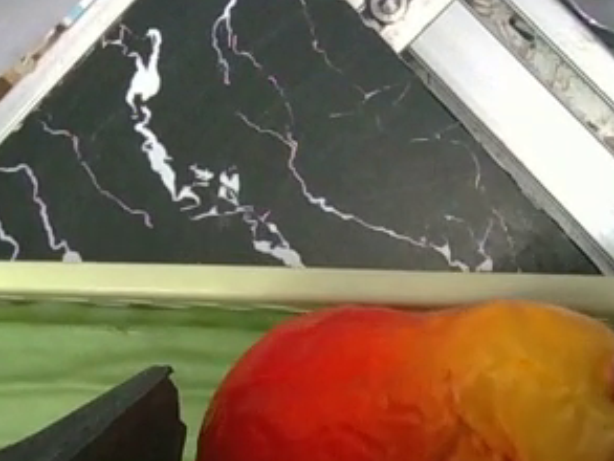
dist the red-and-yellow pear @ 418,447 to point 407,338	16 mm
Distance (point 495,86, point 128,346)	130 mm
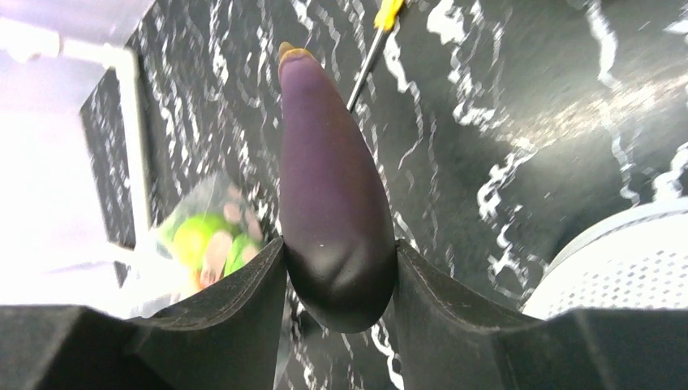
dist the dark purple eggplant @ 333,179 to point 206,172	444 mm
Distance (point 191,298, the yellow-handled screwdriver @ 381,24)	292 mm
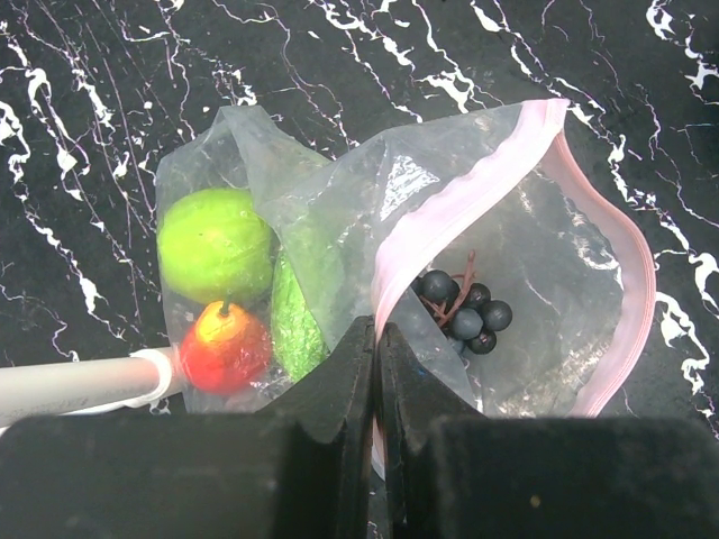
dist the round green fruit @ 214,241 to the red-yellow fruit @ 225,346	67 mm
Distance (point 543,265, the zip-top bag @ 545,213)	37 mm
